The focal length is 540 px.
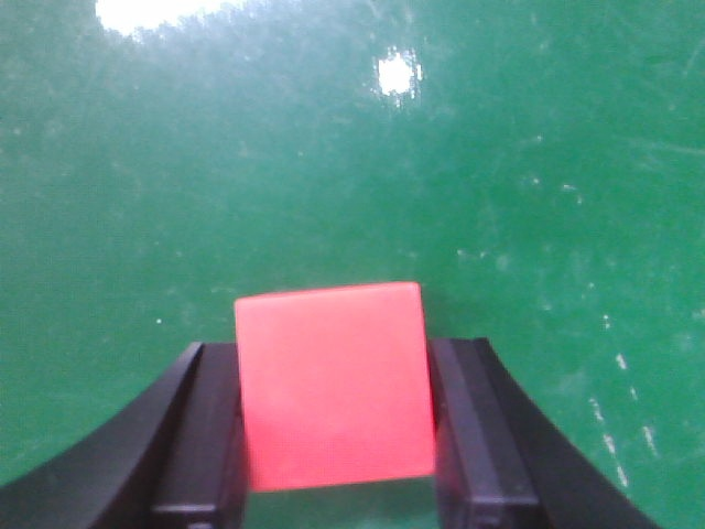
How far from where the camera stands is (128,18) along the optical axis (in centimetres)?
14.6

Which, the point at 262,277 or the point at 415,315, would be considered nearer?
the point at 415,315

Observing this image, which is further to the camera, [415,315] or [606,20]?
[606,20]

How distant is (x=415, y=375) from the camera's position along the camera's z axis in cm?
10.3

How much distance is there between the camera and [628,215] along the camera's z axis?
0.146 metres

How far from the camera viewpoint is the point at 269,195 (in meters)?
0.144

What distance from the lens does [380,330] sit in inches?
4.10

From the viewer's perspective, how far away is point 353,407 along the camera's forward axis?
0.102m

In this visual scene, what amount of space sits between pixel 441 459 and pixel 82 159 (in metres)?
0.115

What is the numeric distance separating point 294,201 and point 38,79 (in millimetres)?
75

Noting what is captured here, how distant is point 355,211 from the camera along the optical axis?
14.4cm

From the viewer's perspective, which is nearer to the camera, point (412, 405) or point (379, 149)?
point (412, 405)

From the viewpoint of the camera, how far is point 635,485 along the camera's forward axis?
140 mm

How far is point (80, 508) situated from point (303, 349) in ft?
0.153

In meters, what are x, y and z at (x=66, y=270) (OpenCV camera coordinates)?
(-0.071, 0.008, 0.142)

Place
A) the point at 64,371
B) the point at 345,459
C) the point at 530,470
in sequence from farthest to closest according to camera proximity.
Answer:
the point at 64,371 > the point at 345,459 > the point at 530,470

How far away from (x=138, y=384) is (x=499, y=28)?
5.28 inches

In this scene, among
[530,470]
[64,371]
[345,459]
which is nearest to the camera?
[530,470]

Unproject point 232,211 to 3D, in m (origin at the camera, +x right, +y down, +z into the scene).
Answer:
(-0.028, -0.008, 0.144)

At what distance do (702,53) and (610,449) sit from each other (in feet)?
0.357

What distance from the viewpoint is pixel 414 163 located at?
14.5 centimetres

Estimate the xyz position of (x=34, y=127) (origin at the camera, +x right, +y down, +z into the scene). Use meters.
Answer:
(-0.080, -0.030, 0.144)
